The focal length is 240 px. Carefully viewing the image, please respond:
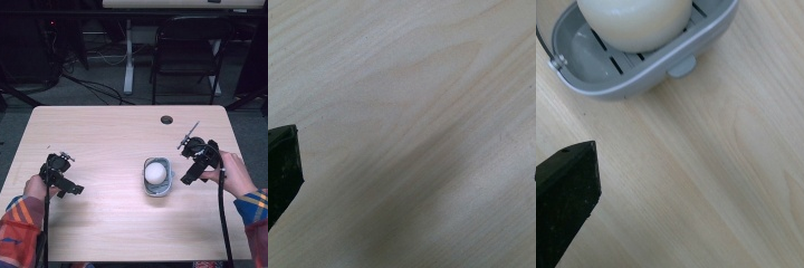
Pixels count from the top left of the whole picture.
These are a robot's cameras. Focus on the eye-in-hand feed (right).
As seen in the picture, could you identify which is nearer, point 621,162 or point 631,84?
point 631,84

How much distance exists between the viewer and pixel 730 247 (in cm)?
21.1

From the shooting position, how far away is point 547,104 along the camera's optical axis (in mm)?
206

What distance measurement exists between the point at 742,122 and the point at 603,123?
116mm

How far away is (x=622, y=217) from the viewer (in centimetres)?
21.1

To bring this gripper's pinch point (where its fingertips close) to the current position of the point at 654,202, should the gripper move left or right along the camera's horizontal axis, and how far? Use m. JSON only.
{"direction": "left", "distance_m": 0.033}

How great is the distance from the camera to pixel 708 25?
0.433ft

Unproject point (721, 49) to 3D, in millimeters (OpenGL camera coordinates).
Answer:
(44, 71, -201)

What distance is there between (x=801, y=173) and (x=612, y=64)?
0.180 metres

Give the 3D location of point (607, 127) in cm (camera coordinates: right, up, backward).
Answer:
(-5.0, 0.5, -20.7)

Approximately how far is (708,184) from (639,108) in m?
0.087

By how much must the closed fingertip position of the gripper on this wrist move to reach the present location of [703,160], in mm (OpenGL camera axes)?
(8, -16, -96)

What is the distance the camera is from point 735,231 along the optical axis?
21.0cm

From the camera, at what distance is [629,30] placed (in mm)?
136

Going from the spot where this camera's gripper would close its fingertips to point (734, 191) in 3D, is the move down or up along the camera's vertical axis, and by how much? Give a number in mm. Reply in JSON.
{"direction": "down", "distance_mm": 44}

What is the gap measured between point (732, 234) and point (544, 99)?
0.194 m

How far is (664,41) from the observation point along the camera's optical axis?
0.144 metres

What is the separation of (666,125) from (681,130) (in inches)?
0.54

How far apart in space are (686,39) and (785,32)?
0.119 meters

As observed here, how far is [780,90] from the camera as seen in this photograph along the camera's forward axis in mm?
202

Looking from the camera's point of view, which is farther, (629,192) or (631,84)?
(629,192)

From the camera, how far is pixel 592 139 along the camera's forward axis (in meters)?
0.207

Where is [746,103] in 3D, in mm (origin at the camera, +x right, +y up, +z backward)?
(66, 26, -204)

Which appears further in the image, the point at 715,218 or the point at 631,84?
the point at 715,218

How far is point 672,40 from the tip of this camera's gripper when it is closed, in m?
0.074
